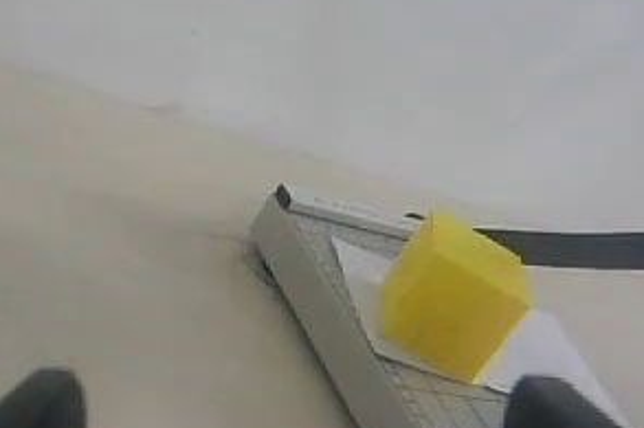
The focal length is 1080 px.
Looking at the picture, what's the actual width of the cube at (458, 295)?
7.4 cm
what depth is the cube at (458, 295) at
56.8 cm
